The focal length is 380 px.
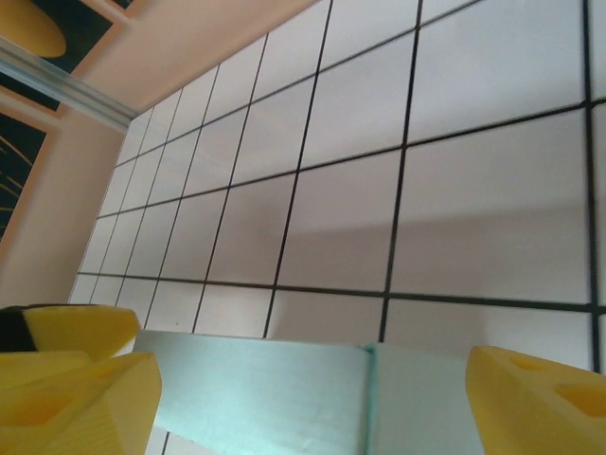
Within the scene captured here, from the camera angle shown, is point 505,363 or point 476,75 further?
point 476,75

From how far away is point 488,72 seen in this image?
22.5 centimetres

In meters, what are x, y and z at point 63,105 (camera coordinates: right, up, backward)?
(-0.452, 0.238, -0.702)

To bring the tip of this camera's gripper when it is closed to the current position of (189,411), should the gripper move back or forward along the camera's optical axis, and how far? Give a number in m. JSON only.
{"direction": "forward", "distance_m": 0.057}

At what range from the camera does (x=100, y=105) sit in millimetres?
728

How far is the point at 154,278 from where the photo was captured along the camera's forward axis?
438 mm

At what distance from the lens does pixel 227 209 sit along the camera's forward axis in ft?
1.234

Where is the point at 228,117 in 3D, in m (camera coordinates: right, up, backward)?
(-0.087, 0.134, -0.439)

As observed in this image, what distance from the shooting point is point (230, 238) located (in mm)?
356

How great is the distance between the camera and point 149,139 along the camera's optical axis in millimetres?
610

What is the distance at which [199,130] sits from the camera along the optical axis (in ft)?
1.589

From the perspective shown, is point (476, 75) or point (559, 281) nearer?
point (559, 281)

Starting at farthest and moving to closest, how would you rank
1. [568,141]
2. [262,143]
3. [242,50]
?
[242,50]
[262,143]
[568,141]

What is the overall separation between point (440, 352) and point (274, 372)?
0.343 feet

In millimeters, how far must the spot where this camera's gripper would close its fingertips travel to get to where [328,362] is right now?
24

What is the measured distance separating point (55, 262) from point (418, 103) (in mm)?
681

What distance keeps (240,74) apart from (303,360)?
0.413 m

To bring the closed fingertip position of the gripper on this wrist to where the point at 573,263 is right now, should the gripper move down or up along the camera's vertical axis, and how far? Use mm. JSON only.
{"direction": "up", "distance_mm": 20}

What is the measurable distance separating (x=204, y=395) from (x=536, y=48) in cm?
24.7

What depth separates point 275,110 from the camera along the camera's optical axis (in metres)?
0.375

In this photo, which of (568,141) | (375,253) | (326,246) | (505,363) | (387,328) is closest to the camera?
(505,363)

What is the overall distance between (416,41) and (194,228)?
27.9 centimetres

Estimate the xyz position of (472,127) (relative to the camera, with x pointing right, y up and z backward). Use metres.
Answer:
(0.101, 0.062, -0.221)

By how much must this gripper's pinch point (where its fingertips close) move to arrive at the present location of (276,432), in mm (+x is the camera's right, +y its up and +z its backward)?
(-11, -29, -25)

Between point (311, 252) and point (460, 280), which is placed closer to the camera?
point (460, 280)

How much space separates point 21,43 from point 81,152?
7.60 inches

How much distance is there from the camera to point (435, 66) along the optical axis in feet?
0.835
